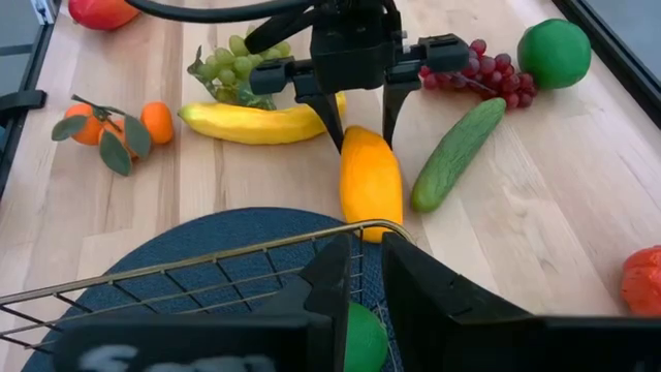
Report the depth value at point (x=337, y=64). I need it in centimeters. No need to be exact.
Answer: about 23 centimeters
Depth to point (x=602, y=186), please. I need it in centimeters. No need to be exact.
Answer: about 34 centimeters
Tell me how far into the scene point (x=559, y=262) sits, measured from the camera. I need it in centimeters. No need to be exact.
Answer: about 30 centimeters
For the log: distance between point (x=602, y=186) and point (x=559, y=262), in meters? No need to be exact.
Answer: about 0.11 meters
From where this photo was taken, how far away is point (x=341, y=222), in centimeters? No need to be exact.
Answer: about 32 centimeters
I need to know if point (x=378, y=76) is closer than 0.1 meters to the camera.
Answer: no
